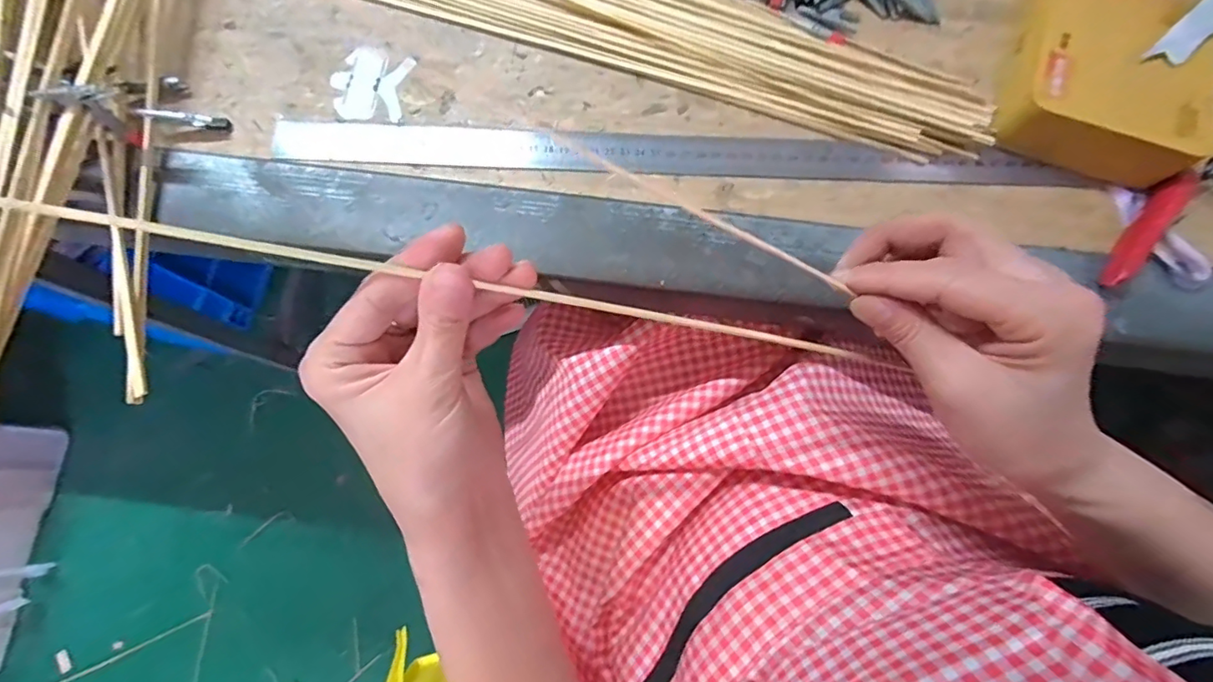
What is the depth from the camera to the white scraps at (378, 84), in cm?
35.8
